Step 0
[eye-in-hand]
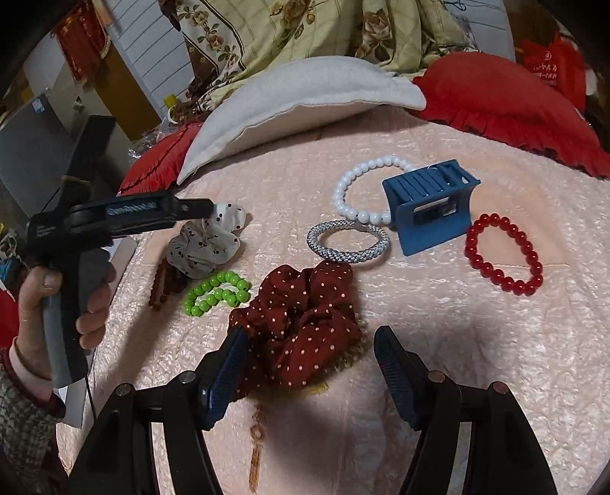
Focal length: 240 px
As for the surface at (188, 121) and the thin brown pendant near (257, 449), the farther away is the surface at (188, 121).
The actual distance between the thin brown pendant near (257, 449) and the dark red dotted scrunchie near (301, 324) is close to 8.6cm.
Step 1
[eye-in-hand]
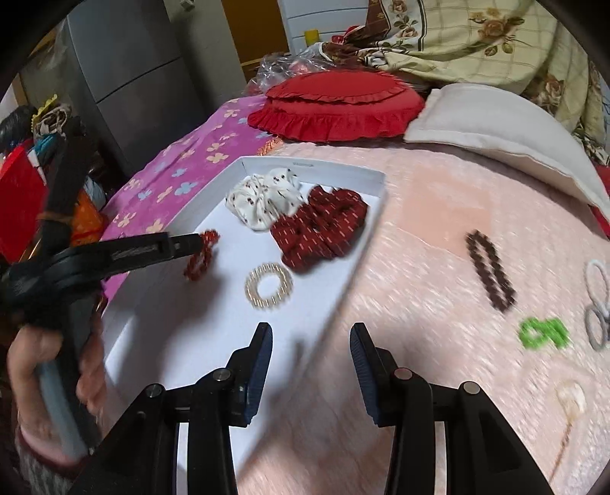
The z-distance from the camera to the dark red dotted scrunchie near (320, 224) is 19.0cm.
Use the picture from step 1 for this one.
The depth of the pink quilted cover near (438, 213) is 21.9cm.
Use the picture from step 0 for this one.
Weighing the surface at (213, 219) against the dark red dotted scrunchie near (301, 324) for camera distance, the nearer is the dark red dotted scrunchie near (301, 324).
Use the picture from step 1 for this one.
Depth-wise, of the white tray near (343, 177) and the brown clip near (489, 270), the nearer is the brown clip.
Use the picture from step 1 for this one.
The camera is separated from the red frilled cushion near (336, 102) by 29.6cm.
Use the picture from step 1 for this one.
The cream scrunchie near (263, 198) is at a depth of 22.1cm.
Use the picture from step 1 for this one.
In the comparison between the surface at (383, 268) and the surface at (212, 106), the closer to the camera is the surface at (383, 268).
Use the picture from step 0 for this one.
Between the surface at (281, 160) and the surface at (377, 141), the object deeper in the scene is the surface at (281, 160).
